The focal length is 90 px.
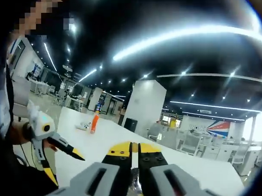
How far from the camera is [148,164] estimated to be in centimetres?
6.5

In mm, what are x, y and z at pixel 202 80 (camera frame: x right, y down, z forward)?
(2573, -673, 2486)

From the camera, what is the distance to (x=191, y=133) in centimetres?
180.5

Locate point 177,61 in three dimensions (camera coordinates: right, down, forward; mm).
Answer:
(1408, -1130, 2317)

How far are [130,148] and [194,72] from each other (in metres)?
3.14

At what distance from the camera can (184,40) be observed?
156.3 centimetres

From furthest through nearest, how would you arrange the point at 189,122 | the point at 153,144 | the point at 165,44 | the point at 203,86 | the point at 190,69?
the point at 189,122 → the point at 203,86 → the point at 190,69 → the point at 165,44 → the point at 153,144

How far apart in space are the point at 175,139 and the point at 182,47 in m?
2.38

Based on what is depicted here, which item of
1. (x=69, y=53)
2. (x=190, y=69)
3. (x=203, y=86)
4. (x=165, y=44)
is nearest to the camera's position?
(x=165, y=44)

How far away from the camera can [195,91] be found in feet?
10.68

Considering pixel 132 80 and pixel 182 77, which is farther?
pixel 132 80

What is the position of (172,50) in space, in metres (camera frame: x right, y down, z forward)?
(1.121, -1.321, 2.027)

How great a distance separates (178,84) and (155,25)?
2656 mm

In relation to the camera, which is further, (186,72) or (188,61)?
(186,72)

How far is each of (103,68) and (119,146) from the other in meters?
4.61

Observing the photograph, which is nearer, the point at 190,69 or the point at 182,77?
the point at 190,69

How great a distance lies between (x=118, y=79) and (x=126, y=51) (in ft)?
8.15

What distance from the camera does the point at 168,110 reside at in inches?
235.04

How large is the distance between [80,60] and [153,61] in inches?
146.53

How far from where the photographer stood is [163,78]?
3.44m

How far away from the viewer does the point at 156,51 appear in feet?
7.57

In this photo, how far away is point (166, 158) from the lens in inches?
25.71

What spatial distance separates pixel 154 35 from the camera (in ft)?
5.93
